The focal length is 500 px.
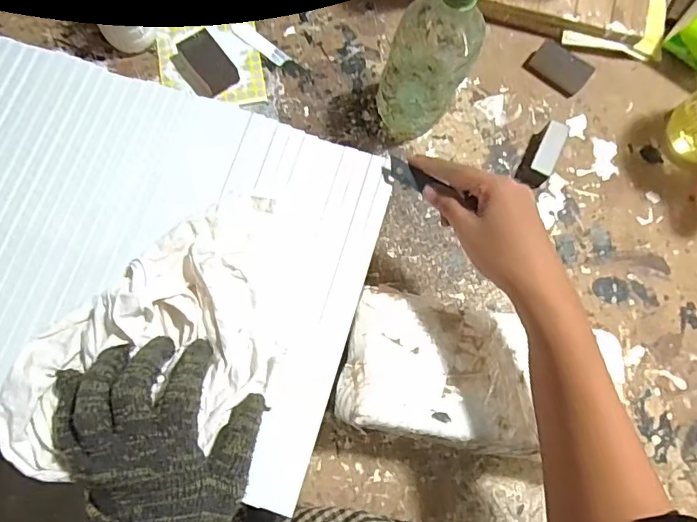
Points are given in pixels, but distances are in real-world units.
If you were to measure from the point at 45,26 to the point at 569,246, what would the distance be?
0.637m

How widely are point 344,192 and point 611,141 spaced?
0.368 m

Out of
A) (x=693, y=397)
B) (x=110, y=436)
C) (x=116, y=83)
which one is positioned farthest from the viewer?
(x=693, y=397)

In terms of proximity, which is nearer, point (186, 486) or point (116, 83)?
point (186, 486)

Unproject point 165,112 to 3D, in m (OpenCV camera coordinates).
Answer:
(-0.158, -0.128, 0.426)

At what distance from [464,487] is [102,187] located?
17.01 inches

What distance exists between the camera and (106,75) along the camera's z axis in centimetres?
42.5

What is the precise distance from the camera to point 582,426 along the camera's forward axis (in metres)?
0.340

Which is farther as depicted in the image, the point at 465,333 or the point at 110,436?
the point at 465,333

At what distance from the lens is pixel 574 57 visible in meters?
0.596

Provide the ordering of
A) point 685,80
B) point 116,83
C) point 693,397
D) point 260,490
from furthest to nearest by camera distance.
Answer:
point 685,80
point 693,397
point 116,83
point 260,490

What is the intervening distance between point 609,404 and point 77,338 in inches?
14.40

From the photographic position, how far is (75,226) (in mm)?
401

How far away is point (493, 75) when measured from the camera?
0.604 metres

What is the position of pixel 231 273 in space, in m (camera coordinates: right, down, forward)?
(-0.085, 0.009, 0.361)

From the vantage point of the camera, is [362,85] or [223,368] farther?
[362,85]

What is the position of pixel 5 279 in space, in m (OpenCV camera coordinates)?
(-0.265, 0.014, 0.377)

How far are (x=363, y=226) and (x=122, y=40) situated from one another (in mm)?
354

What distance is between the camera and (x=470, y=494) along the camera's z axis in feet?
1.614

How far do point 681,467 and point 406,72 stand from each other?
47.7 cm

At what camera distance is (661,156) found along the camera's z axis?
1.978 ft

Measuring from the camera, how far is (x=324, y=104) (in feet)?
1.895

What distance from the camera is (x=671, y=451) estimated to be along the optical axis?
520mm
